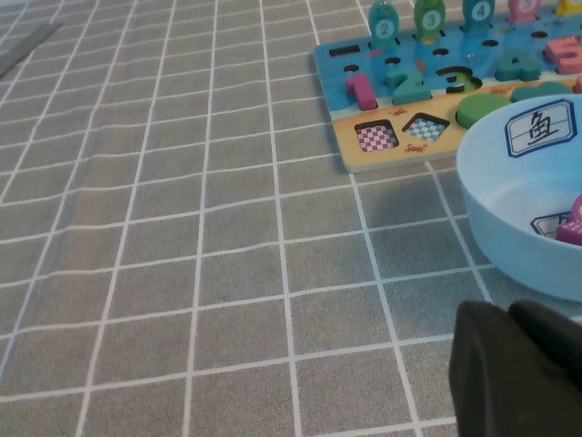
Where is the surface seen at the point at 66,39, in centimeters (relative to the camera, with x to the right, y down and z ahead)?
(-26.6, -21.8, 65.9)

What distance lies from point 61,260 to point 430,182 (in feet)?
0.782

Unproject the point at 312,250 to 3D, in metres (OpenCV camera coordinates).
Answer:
(0.012, 0.016, 0.324)

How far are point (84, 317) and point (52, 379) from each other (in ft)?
0.130

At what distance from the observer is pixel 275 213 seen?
35.5cm

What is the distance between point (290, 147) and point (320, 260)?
4.85 inches

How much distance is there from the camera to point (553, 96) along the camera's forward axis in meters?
0.314

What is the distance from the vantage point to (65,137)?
47.4 centimetres

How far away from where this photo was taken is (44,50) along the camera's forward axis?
644 millimetres

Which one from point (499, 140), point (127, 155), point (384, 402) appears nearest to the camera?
point (384, 402)

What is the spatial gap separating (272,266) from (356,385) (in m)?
0.092

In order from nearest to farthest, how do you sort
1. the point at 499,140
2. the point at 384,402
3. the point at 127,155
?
the point at 384,402, the point at 499,140, the point at 127,155

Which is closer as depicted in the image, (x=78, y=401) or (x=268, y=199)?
(x=78, y=401)

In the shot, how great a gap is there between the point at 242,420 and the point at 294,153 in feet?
0.690

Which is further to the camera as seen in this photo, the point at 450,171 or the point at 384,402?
the point at 450,171

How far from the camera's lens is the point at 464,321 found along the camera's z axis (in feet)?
0.364

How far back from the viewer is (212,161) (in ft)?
1.354

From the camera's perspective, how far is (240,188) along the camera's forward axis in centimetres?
38.2

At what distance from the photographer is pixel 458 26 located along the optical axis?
1.678ft

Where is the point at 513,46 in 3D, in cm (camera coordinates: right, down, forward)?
(18.4, -14.8, 46.5)

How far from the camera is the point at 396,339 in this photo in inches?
10.59

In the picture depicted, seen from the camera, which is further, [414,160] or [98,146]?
[98,146]
